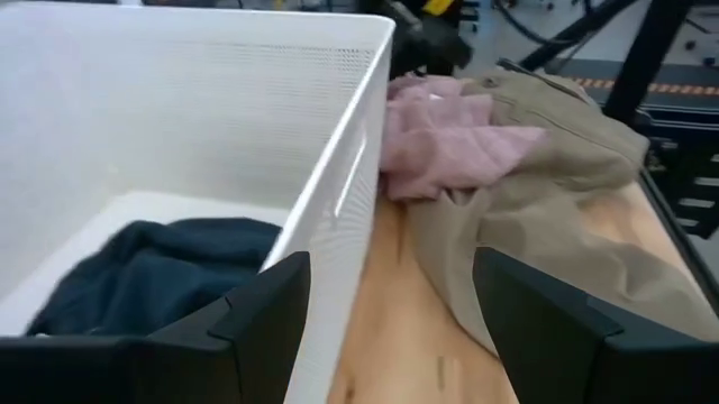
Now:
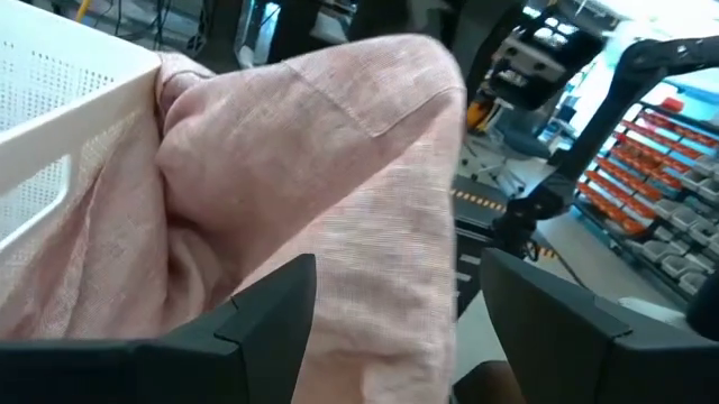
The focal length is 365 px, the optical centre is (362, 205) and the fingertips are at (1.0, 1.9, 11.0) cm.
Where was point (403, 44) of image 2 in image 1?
out of view
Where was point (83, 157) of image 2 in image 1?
[371, 125]
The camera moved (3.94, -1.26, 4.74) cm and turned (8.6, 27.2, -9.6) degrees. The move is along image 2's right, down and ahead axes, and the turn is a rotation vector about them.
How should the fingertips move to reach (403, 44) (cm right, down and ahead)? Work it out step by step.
In image 1: out of view, so can't triangulate
Depth ≈ 15.2 cm
Right of the camera = (x - centre x) * depth / focal length = (403 - 362) * 15.2 / 365 = 1.7 cm
Down from the camera = (y - centre y) * depth / focal length = (44 - 205) * 15.2 / 365 = -6.7 cm
Offset = (right, down, depth) - fingertips = (1.7, -6.7, 15.2) - (1.0, 1.9, 11.0) = (0.7, -8.6, 4.2) cm
Between the fingers? no
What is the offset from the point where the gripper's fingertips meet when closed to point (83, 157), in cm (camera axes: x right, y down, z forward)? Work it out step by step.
In image 1: (371, 125)
Lens distortion: small
Without the rotation = (371, 125) rotated by (-8.6, -27.2, 9.6) degrees = (198, 164)
Parallax in x = 198 - 83 = 115 px
Pixels from centre = 198 - 362 = -164 px
Depth = (focal length * move right - pixels from centre * move ahead) / parallax = (365 * 3.94 - (-164) * 4.74) / 115 = (1438.1 - (-777.36)) / 115 = 2215.46 / 115 = 19.3 cm
Right of the camera ≈ -15.0 cm
Down from the camera ≈ -2.6 cm
Offset = (right, down, depth) - fingertips = (-15.0, -2.6, 19.3) - (1.0, 1.9, 11.0) = (-16.0, -4.5, 8.3) cm
Between the fingers? no
